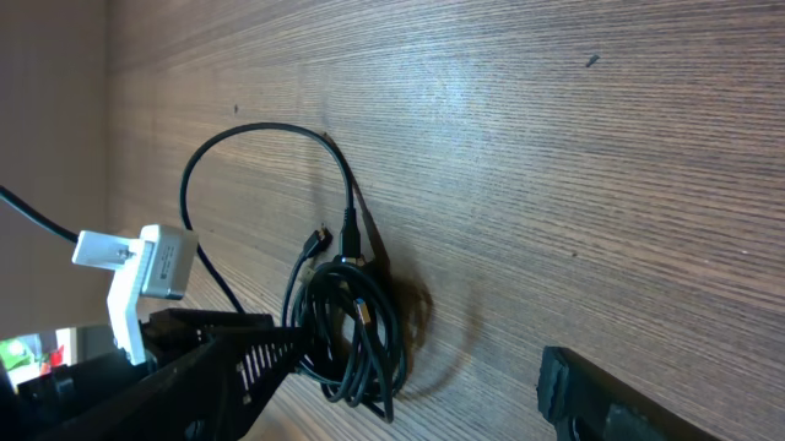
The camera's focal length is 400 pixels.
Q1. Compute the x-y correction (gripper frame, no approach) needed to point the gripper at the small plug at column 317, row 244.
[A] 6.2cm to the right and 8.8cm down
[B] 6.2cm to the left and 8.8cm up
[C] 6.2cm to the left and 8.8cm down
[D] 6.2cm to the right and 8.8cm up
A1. C

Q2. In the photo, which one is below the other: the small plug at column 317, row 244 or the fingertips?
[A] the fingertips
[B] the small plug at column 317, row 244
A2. A

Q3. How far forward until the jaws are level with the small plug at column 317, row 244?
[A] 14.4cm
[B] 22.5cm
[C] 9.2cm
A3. B

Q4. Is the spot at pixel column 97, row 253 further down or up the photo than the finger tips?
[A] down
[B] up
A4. B

